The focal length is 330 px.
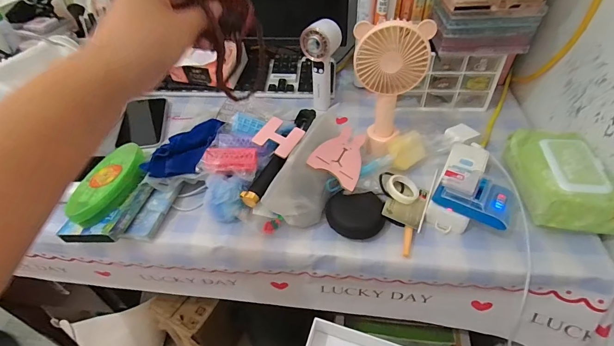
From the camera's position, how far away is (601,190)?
1.326ft

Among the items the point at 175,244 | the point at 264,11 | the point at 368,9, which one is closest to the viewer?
the point at 175,244

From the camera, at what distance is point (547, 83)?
22.76 inches

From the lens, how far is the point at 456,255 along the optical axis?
0.408 metres

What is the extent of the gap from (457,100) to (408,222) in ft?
1.044

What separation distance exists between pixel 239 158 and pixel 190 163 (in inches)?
3.43

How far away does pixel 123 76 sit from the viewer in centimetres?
22.7

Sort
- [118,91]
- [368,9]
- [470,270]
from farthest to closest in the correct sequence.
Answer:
[368,9]
[470,270]
[118,91]

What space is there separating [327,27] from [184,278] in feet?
1.553

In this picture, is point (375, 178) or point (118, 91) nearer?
point (118, 91)

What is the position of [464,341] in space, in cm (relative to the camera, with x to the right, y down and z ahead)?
(30.0, 31.9, 62.8)

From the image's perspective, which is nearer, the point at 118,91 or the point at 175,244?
the point at 118,91

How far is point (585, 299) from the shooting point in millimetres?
408

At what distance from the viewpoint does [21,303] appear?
36.02 inches

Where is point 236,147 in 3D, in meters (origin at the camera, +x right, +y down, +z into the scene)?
(-0.100, -0.036, 0.467)

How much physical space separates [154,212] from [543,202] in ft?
1.696

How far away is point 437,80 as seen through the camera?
0.610 metres

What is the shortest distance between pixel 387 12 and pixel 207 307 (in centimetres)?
78.3

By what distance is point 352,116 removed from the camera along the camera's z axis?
25.59 inches

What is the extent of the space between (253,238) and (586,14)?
1.944 ft

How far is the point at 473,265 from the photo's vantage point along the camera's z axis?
40.5 cm

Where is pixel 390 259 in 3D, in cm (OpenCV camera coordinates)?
(10.7, 11.0, 42.2)

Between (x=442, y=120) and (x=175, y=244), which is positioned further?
(x=442, y=120)
